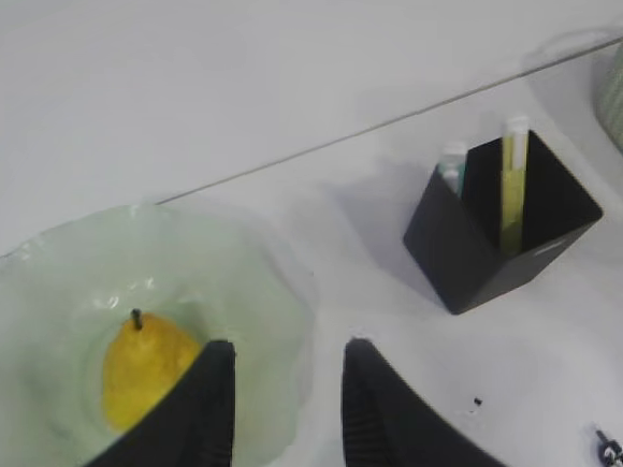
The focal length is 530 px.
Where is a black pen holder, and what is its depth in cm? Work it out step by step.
Location: (452, 234)
Edges: (420, 267), (566, 169)
Apparent span = sqrt((566 - 420)^2 + (267 - 169)^2) = 176 px
Actual span ≈ 11.9 cm
Depth = focal length * actual span / apparent span = 530 * 11.9 / 176 = 35.8 cm
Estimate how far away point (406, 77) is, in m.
0.503
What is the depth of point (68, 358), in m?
0.377
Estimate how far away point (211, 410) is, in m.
0.089
